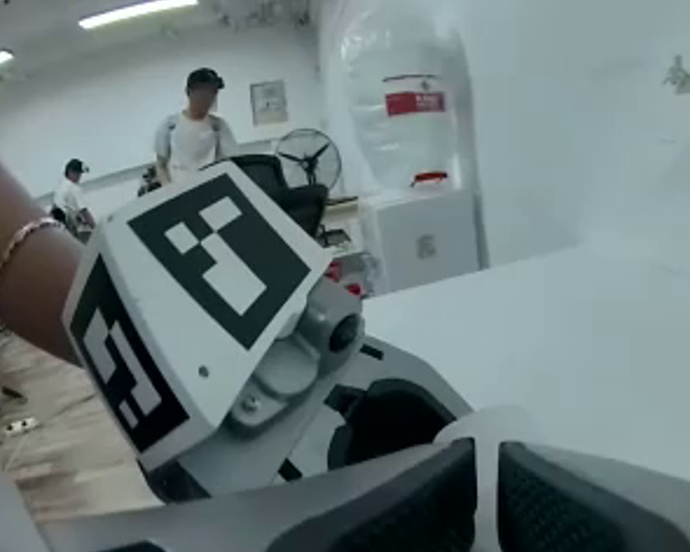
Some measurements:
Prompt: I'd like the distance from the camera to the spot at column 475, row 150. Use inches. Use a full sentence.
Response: The distance from the camera to the spot at column 475, row 150 is 35.6 inches.

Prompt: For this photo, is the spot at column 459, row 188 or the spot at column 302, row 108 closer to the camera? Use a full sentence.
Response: Comparing the spot at column 459, row 188 with the spot at column 302, row 108, the nearer to the camera is the spot at column 459, row 188.

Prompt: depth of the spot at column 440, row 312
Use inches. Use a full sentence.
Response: The estimated depth of the spot at column 440, row 312 from the camera is 17.1 inches.

